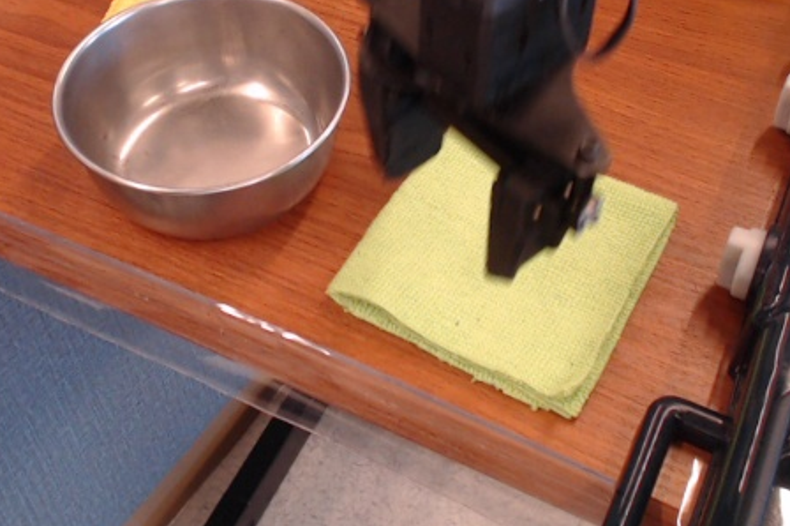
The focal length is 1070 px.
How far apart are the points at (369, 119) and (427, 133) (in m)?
0.024
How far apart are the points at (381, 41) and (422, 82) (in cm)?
1.9
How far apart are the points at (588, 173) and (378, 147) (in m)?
0.096
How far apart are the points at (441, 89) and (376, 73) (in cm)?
3.4
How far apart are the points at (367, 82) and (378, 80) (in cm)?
0.8
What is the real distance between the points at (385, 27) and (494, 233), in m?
0.073
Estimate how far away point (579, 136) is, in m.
0.289
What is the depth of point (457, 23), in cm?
28.7
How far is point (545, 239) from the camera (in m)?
0.336
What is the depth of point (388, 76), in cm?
33.3
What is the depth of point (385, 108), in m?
0.341
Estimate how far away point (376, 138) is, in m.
0.356
